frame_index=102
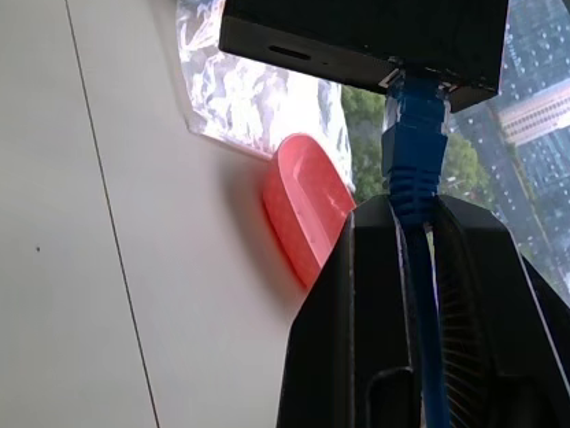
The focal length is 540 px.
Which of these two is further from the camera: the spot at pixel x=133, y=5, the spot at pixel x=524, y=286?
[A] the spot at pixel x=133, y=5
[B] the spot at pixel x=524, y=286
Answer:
A
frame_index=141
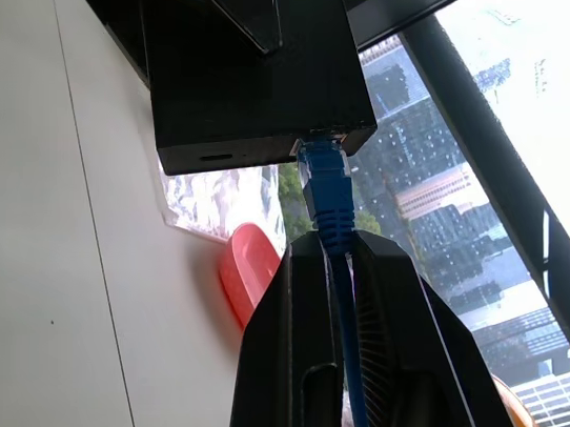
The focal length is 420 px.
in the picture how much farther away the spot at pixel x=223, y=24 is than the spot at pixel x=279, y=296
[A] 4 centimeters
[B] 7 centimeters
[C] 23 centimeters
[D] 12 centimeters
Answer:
A
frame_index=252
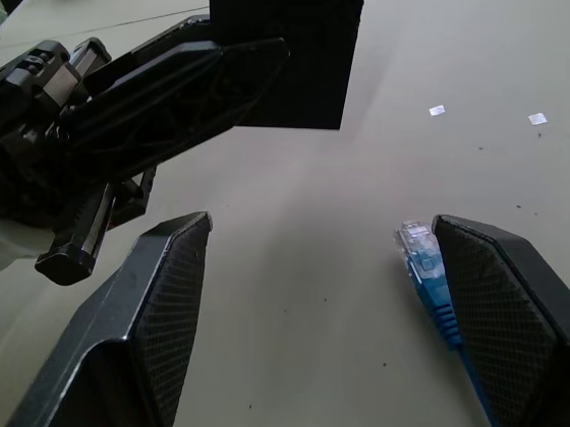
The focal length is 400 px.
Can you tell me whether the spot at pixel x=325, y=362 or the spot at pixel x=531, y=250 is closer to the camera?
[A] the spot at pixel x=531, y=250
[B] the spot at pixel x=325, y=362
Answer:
A
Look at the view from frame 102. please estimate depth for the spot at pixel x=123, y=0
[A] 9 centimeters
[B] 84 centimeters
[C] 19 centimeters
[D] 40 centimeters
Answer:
D
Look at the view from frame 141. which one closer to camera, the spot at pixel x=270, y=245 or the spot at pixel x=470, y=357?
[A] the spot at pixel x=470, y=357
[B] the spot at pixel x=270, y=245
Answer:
A
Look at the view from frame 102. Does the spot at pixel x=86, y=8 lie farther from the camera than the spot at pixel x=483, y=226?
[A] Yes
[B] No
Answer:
A
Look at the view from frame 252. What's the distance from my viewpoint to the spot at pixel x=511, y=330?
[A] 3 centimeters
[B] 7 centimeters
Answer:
B
